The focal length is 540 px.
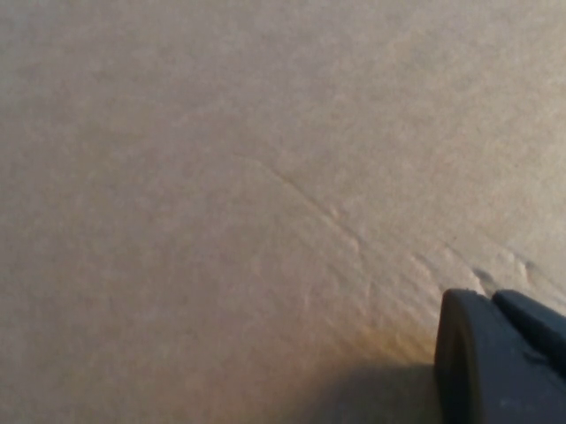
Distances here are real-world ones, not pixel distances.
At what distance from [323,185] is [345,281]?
0.093 feet

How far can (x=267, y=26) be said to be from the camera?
0.175 metres

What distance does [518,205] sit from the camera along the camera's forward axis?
0.147 meters

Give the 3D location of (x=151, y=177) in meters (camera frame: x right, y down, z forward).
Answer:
(-0.034, -0.010, 0.138)

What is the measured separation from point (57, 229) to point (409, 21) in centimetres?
13.0

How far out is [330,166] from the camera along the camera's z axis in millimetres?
146

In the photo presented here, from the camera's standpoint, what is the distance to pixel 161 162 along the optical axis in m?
0.141

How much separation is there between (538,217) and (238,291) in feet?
0.273

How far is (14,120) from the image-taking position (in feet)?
0.483

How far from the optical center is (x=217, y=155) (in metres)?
0.144

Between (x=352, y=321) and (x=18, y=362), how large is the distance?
72mm

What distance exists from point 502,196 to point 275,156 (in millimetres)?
63

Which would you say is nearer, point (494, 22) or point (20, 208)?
point (20, 208)

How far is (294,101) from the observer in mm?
158

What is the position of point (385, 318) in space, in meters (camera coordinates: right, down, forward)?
(0.023, 0.023, 0.124)

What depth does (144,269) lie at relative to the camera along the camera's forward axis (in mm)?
124

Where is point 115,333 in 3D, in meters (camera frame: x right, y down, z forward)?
(-0.036, 0.025, 0.116)

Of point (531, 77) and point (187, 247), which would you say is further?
point (531, 77)

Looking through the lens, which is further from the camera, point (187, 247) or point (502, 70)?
point (502, 70)

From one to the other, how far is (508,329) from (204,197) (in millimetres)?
77

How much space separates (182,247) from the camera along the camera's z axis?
0.420 feet
